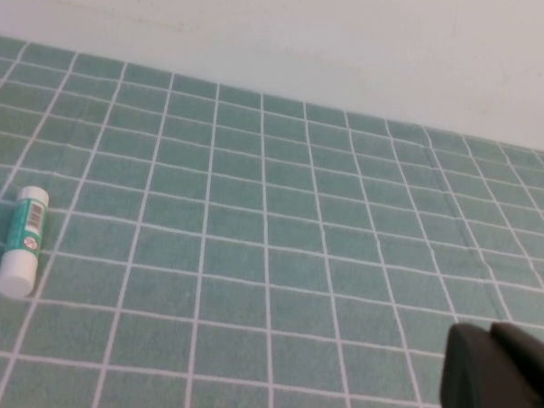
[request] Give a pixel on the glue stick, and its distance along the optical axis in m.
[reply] (22, 244), 0.332 metres
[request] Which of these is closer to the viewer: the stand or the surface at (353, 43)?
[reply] no stand in this image
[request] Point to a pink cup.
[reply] not visible
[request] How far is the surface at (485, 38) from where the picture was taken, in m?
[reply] 0.598 metres
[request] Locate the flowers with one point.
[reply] flowers not visible
